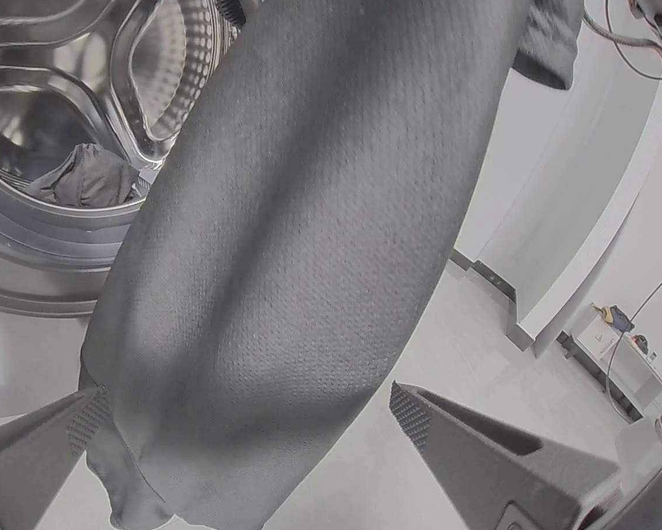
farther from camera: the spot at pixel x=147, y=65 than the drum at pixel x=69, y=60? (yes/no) yes
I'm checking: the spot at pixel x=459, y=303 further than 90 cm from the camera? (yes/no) yes
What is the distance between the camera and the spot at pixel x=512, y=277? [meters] 2.424 m
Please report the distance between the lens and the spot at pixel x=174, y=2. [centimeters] 33.6 cm
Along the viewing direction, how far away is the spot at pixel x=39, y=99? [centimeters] 26.5 cm
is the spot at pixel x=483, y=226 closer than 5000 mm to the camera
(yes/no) yes
